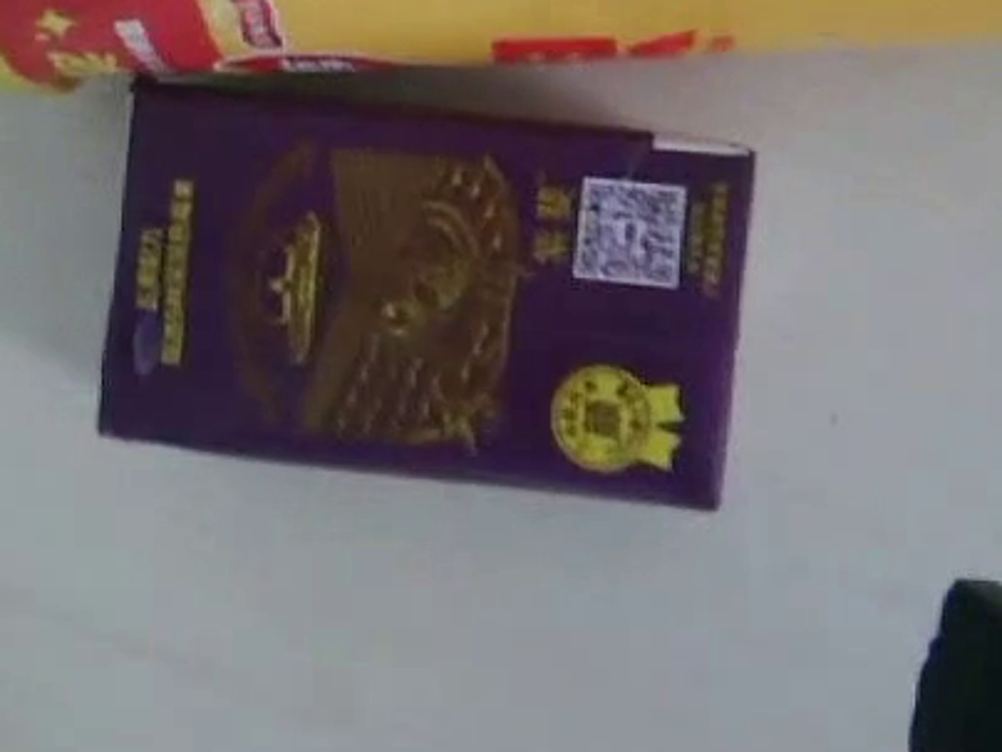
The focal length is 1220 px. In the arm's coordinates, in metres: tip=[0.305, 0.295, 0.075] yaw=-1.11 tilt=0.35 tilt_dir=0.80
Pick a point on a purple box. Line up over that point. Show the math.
Purple box: at (363, 289)
Where the gripper would land: (472, 529)
Gap right in the picture ~ -0.014 m
Gap up in the picture ~ 0.037 m
Picture right, in the arm's axes = (cos(yaw), sin(yaw)) = (cos(-1.11), sin(-1.11)) = (0.445, -0.896)
Picture up, in the arm's axes = (-sin(yaw), cos(yaw)) = (0.896, 0.445)
Move = gap right * picture right + gap up * picture up = -0.014 * (0.445, -0.896) + 0.037 * (0.896, 0.445) = (0.027, 0.029) m
New position = tip + move = (0.305, 0.295) + (0.027, 0.029) = (0.332, 0.324) m
Distance to move = sqrt(0.027**2 + 0.029**2) = 0.040 m
Already lined up (within 0.02 m)? 0.040 >= 0.02, so no
